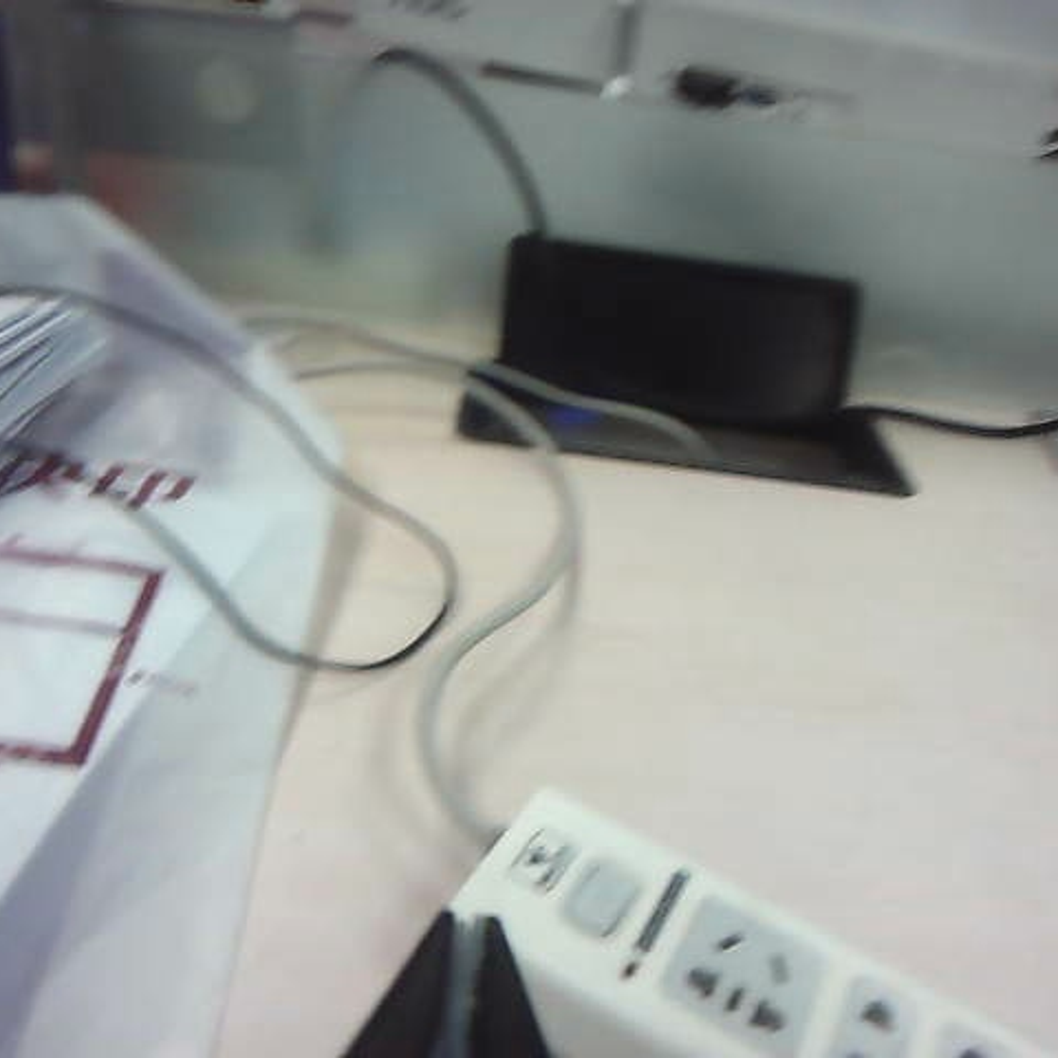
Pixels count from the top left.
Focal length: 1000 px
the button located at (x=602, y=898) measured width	1.4 centimeters.
